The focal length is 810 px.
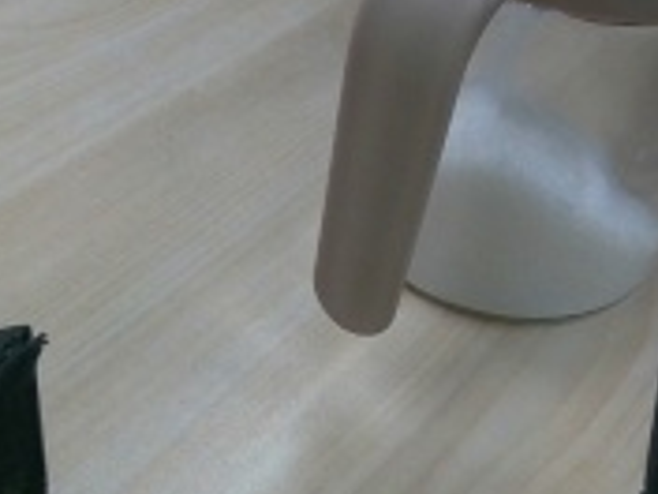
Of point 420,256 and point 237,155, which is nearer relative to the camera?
point 420,256

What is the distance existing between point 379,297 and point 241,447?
4.1 cm

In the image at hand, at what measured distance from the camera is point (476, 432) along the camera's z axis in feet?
0.534

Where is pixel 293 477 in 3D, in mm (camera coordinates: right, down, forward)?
(-7, 44, 151)

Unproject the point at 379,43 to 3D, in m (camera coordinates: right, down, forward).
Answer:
(0.007, -0.029, 0.117)

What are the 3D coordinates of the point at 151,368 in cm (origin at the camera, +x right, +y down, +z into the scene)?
(-3.7, 2.5, 16.5)

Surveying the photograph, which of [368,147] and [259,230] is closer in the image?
[368,147]

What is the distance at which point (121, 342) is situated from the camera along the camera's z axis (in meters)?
0.169

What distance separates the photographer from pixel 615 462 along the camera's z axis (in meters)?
0.161

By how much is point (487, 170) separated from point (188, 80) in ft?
0.358

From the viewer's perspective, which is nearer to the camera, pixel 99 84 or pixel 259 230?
pixel 259 230

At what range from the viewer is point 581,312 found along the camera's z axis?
7.25 inches

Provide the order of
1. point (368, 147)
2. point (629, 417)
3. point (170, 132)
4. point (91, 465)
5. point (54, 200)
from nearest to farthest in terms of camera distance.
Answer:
point (368, 147) < point (91, 465) < point (629, 417) < point (54, 200) < point (170, 132)

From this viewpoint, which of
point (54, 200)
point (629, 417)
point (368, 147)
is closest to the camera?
point (368, 147)

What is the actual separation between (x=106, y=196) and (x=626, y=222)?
120 mm

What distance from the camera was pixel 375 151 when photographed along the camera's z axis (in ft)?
0.412

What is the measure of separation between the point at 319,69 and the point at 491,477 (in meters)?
0.137

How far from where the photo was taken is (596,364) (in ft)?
0.583

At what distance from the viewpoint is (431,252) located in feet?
0.582

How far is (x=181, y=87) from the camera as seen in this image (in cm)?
23.3

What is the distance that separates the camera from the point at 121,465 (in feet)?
0.489

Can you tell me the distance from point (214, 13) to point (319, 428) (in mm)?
156
